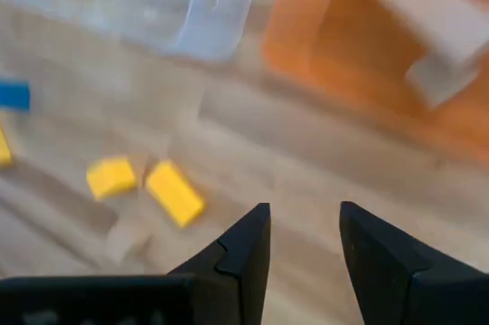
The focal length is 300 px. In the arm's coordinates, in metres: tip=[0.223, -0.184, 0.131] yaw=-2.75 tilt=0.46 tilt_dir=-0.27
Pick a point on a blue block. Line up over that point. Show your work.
Blue block: at (7, 94)
Spot straight below the gripper: (357, 173)
Gap right in the image ≈ -0.391 m
Gap up in the image ≈ 0.080 m
Image right, in the arm's axes = (cos(yaw), sin(yaw)) = (cos(-2.75), sin(-2.75)) = (-0.924, -0.382)
Image up, in the arm's axes = (-sin(yaw), cos(yaw)) = (0.382, -0.924)
Move = gap right × image right + gap up × image up = -0.391 × (-0.924, -0.382) + 0.080 × (0.382, -0.924) = (0.392, 0.075) m
New position = tip + move = (0.223, -0.184) + (0.392, 0.075) = (0.615, -0.109) m
Distance to move = √(0.392² + 0.075²) = 0.399 m
Lined up already (within 0.02 m)? 0.399 ≥ 0.02, so no
